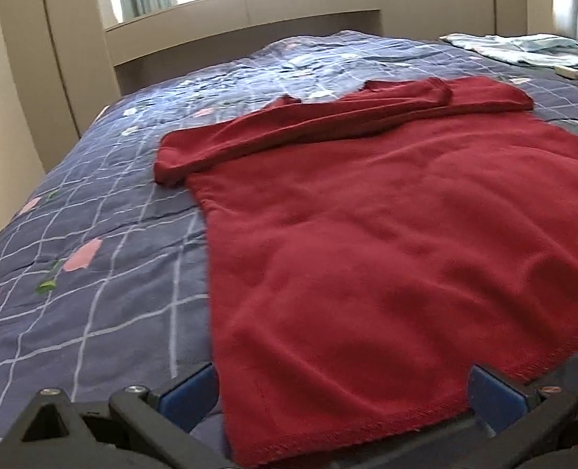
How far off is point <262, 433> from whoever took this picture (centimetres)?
13.9

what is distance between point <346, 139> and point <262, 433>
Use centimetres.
34.7

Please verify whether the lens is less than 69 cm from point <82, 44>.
no

